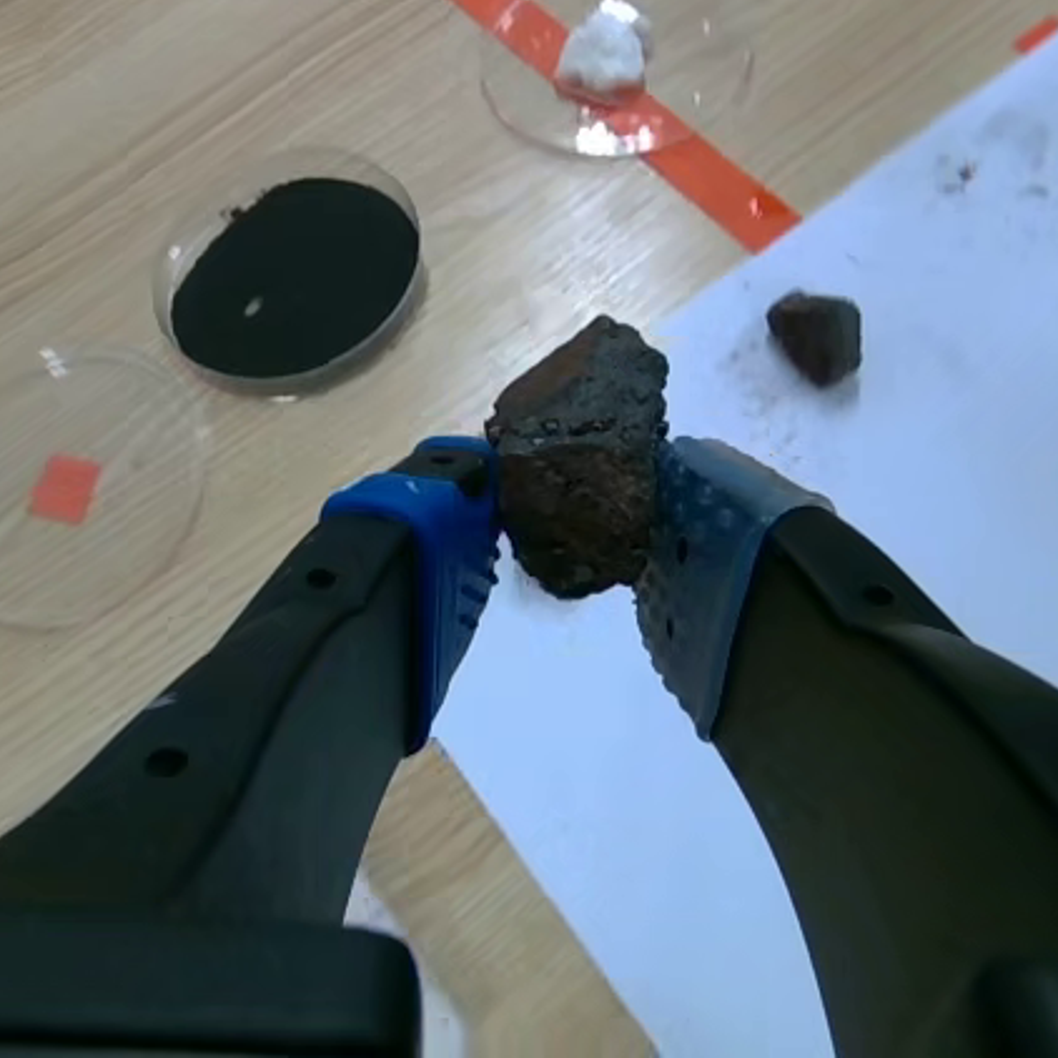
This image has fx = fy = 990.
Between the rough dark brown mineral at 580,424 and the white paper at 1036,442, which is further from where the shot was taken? the white paper
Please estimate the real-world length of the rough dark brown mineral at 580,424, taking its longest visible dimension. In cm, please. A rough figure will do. ~4 cm
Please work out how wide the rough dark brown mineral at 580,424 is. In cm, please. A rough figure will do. ~2 cm
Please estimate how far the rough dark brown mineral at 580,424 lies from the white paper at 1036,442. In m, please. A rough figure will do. ~0.18 m
